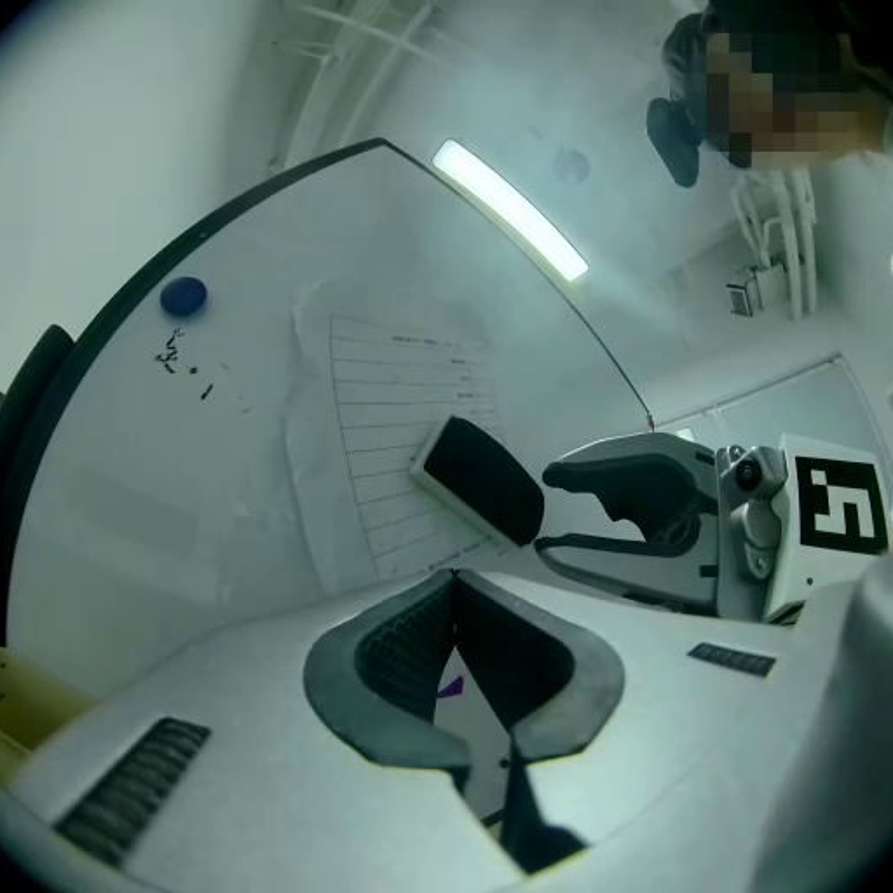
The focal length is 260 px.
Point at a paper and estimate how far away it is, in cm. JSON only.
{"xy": [372, 391], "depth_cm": 17.5}
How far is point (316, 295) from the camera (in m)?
0.166
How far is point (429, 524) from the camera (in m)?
0.175
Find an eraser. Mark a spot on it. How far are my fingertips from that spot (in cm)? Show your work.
Where the fingertips would meet: at (469, 565), depth ≈ 11.0 cm
Eraser: at (461, 466), depth ≈ 17.4 cm
Forward = object depth - fingertip depth = 17.4 - 11.0 = 6.4 cm
Right of the fingertips ≈ -0.1 cm
Down from the fingertips ≈ -3.9 cm
Total distance = √(forward² + right² + down²) = √(6.4² + (-0.1)² + (-3.9)²) = 7.5 cm
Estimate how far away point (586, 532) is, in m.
0.311
